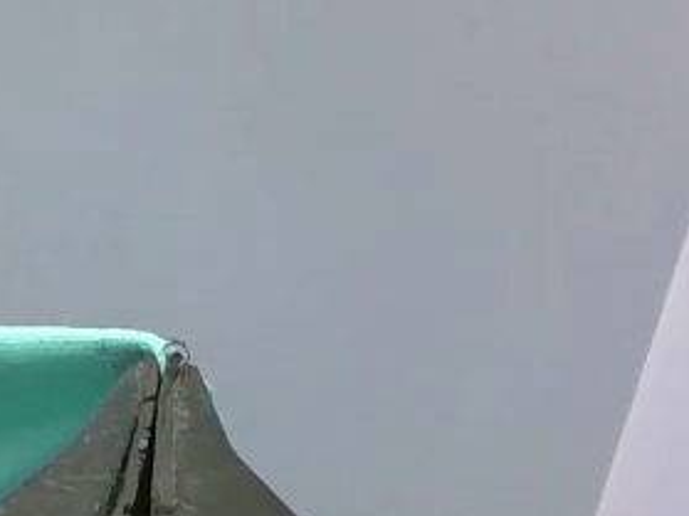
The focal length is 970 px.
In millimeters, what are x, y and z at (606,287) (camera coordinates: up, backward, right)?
(-25, -846, 213)

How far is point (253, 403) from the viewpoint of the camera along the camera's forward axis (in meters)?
0.847

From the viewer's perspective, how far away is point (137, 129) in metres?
0.805

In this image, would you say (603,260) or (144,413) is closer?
(144,413)

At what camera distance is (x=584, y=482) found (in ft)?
2.851

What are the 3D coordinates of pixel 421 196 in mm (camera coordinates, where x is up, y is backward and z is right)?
(51, -828, 61)

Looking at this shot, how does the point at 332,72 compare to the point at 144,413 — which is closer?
the point at 144,413

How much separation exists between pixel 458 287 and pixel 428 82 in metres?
0.172

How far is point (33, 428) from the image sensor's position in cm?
14.9

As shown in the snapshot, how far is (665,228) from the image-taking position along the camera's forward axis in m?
0.842

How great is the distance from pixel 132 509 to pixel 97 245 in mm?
752

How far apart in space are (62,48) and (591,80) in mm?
434

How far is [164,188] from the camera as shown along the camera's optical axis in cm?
81.4

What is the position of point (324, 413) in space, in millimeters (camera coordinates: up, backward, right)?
(-135, -852, -19)

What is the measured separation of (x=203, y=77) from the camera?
0.803 m

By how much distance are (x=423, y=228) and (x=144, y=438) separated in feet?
2.391

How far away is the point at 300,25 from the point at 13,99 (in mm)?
248

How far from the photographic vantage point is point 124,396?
123 mm

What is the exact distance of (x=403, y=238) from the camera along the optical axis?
83.3 cm

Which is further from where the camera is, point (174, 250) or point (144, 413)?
point (174, 250)

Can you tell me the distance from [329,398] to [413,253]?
14.5 cm
